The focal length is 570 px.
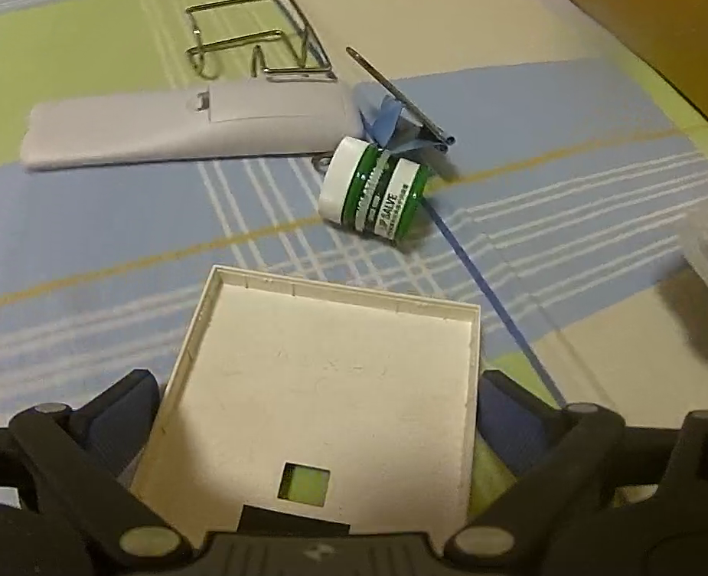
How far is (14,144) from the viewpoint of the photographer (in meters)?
0.210

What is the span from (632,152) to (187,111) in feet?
0.695

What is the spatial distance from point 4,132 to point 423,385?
0.206 meters

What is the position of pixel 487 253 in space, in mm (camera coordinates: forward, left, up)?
(209, -50, 12)

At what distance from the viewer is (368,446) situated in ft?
0.490

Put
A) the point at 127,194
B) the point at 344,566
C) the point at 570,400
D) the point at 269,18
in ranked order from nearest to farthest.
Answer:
1. the point at 344,566
2. the point at 570,400
3. the point at 127,194
4. the point at 269,18

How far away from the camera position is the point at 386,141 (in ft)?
0.670

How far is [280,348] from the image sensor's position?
164 mm

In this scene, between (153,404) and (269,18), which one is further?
(269,18)

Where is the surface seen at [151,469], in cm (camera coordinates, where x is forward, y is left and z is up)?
(13.9, 5.3, -4.9)

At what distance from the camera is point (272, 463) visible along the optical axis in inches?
5.70

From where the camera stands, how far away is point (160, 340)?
17.1 centimetres

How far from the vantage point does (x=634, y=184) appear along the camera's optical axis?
0.242m

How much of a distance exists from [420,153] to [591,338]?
10.4 cm

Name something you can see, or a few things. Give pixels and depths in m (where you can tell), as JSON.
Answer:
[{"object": "wire holder", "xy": [257, 36]}, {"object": "flat white square lid", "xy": [326, 373], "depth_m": 0.160}, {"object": "blue binder clip", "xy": [395, 120], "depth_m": 0.207}, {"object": "green lip salve jar", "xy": [372, 197], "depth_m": 0.191}, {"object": "white pouch", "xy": [181, 128], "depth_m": 0.212}]

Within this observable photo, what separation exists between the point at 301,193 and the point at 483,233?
0.233 ft

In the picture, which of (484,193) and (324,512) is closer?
(324,512)

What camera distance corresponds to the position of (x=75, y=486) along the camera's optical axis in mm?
70
